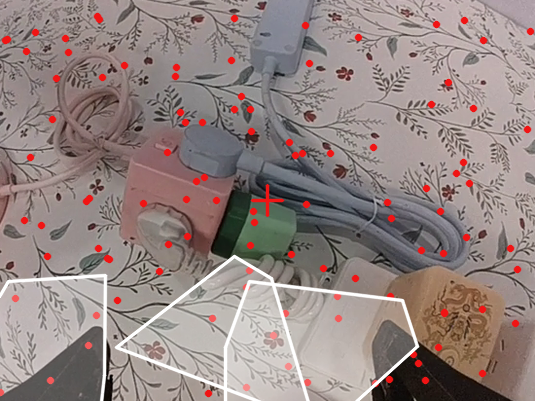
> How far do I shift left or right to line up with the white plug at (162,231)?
left: 4.0 cm
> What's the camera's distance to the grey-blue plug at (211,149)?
18.4 cm
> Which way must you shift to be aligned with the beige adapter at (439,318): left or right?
right
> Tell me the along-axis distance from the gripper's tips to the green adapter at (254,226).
10.2 cm
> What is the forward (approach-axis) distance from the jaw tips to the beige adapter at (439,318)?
2.5 cm
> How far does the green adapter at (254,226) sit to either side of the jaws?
right: 1.0 cm
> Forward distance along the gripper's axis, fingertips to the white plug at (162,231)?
8.2 cm
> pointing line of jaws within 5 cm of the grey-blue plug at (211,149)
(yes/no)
yes
